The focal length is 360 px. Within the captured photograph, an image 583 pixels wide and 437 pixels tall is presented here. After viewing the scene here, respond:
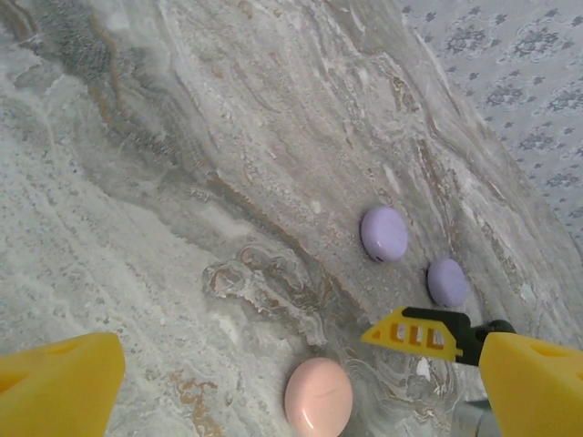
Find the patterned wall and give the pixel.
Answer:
(510, 55)

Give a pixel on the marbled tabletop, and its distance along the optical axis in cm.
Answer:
(183, 182), 21.6 cm

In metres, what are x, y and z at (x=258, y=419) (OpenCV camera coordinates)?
(-0.022, 0.119, 0.211)

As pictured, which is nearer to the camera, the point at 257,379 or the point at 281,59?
the point at 257,379

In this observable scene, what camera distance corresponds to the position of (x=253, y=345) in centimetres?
22.0

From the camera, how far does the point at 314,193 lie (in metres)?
0.284

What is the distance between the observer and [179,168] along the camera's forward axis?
0.217 m

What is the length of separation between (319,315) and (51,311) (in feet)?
0.536

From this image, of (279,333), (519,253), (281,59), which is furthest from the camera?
(519,253)

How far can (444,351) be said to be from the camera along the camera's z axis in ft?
0.629

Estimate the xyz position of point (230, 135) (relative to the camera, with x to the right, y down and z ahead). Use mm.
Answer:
(-45, -58, 246)

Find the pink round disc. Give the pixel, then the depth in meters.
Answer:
(318,397), 0.218 meters

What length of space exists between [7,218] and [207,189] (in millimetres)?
101

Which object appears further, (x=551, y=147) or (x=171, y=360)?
(x=551, y=147)

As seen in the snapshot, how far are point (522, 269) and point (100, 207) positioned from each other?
1.820 ft

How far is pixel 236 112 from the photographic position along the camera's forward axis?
25.4cm

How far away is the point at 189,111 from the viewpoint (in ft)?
0.754

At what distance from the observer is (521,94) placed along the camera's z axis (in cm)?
53.5

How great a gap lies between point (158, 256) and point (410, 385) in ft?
0.779

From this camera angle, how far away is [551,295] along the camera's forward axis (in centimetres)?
57.3
